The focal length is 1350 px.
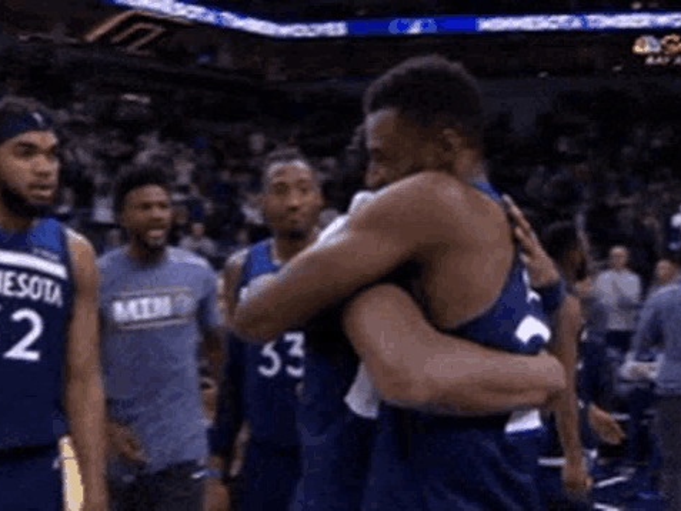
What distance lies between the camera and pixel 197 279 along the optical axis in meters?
5.00

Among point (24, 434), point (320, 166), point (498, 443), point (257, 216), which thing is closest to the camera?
point (498, 443)

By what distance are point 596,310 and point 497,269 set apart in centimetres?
796

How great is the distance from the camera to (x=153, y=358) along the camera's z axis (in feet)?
15.6

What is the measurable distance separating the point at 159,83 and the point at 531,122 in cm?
833

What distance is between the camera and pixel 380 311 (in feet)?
7.87

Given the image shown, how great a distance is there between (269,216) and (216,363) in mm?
822

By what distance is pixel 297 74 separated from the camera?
101ft

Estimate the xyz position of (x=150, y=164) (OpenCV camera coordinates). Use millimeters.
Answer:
(-708, -338, 5021)

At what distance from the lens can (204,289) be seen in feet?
16.5

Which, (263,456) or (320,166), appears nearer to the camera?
(263,456)

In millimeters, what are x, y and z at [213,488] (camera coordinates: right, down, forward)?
(-431, 792, 4571)

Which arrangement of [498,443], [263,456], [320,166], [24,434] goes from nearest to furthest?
[498,443] → [24,434] → [263,456] → [320,166]

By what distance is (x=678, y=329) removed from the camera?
7.09 meters

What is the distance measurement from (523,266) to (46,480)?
151 cm

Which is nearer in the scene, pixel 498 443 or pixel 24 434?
pixel 498 443

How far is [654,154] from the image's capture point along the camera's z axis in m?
28.1

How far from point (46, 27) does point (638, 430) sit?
59.2ft

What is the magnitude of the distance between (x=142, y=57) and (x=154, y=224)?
2319 centimetres

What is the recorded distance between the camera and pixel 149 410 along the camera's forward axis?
474 centimetres

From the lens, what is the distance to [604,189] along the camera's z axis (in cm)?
2590

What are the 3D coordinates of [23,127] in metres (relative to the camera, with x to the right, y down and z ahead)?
(-0.82, -0.33, 3.48)

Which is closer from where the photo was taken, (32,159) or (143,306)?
(32,159)
